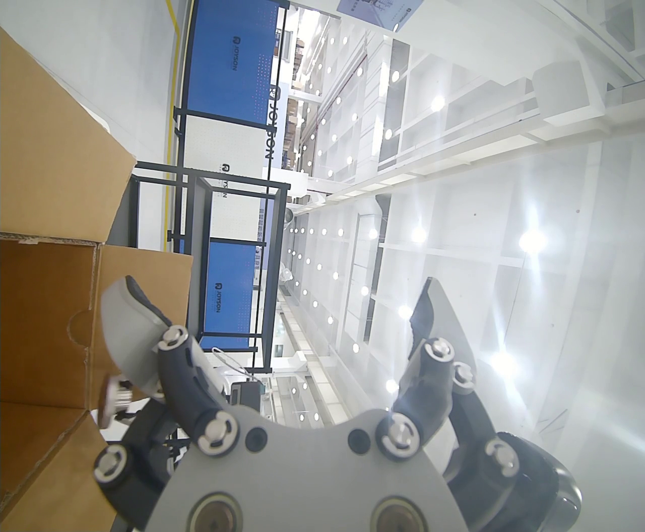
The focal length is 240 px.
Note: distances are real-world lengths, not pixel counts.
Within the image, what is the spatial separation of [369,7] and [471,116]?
221.7 centimetres

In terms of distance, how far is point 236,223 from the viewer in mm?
2961

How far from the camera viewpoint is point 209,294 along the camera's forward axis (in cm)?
304.3

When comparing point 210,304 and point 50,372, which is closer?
point 50,372

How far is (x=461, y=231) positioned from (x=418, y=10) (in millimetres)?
3055

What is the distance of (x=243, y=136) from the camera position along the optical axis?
2834 millimetres

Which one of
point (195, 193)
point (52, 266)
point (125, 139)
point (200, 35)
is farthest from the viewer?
point (200, 35)

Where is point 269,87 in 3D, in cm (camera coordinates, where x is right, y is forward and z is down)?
(-44.9, 275.0, -214.7)

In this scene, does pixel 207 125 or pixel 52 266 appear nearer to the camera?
pixel 52 266

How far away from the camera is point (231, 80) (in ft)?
8.661

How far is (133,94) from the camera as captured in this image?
170.6 centimetres

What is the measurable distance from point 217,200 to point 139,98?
1.207m

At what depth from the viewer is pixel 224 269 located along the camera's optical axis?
3028 millimetres

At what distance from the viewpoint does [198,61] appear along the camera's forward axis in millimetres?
2515

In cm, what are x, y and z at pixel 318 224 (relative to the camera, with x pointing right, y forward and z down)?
(28.6, 692.1, -132.1)

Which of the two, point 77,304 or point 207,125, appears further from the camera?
point 207,125

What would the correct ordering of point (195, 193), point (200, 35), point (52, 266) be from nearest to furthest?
1. point (52, 266)
2. point (195, 193)
3. point (200, 35)

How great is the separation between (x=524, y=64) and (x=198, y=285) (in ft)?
14.407

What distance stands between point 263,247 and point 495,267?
3.476 meters

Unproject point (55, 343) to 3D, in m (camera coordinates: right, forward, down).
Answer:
(-0.303, 0.268, 0.087)

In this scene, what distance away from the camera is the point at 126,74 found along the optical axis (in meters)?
1.564

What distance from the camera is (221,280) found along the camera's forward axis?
9.999 ft

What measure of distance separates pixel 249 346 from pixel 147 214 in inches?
77.46
